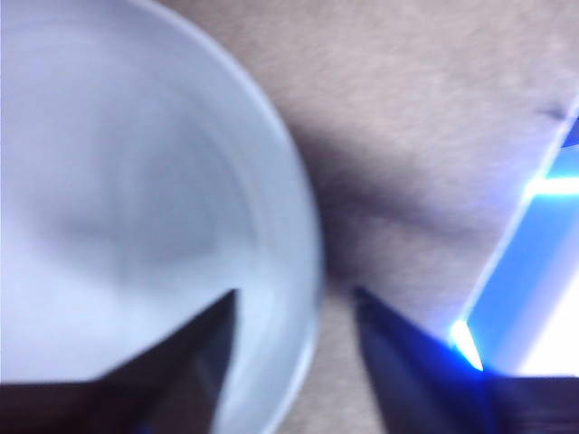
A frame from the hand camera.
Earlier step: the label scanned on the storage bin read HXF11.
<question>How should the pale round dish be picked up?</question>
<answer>Grip it gently by the rim and keep it level as you lift.</answer>
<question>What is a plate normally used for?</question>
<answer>It is normally used for holding or serving food.</answer>
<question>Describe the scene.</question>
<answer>A pale, round, plate-like dish fills the left side of a blurry view, resting on a brownish-grey speckled surface. A bright blue and white glowing or shiny object is at the right edge. Dark gripper fingers reach in from the bottom, on either side of the dish's rim.</answer>
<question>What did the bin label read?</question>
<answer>The bin label read HXF11.</answer>
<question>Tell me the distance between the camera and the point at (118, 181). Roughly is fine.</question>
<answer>0.17 meters</answer>
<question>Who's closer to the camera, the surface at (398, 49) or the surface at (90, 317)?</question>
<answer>The surface at (398, 49)</answer>
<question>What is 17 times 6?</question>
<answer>17 times 6 is 102.</answer>
